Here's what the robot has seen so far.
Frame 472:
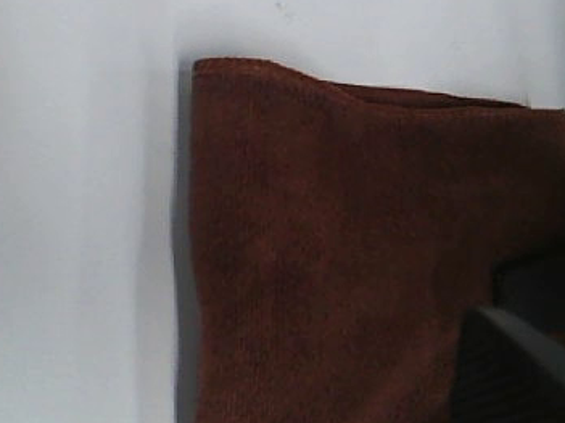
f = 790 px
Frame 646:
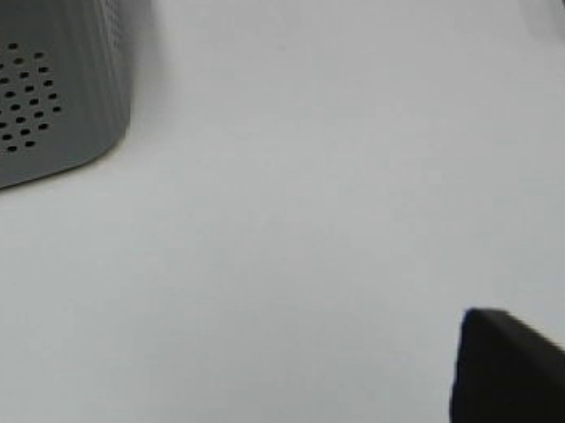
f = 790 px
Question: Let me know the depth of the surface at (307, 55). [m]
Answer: 0.532 metres

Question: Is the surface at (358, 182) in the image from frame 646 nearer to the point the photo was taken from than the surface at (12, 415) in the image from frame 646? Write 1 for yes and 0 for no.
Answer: 0

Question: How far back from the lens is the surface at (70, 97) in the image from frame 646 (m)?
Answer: 0.421 metres

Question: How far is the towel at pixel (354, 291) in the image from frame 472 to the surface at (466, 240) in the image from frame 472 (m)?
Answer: 0.057 metres

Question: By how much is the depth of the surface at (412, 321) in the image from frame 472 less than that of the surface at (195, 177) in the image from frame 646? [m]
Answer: 0.181 metres

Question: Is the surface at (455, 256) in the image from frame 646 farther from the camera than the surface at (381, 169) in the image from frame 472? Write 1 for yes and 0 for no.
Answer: 1

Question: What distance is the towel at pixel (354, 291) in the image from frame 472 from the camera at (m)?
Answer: 0.271 metres

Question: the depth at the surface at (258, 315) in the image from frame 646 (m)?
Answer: 0.415 metres

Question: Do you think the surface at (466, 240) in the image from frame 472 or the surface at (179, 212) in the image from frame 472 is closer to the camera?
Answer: the surface at (179, 212) in the image from frame 472

